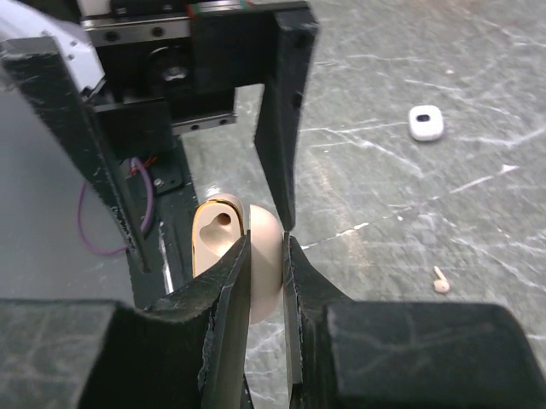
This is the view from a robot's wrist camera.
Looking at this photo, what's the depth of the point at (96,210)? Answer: 514 millimetres.
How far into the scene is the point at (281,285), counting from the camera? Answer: 143 millimetres.
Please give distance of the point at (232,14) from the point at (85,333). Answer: 161 millimetres.
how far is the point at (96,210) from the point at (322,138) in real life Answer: 363 millimetres.
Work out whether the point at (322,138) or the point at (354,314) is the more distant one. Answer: The point at (322,138).
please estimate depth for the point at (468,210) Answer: 434 millimetres.
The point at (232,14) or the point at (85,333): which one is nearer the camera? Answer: The point at (85,333).
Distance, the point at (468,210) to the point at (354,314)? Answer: 467 millimetres.
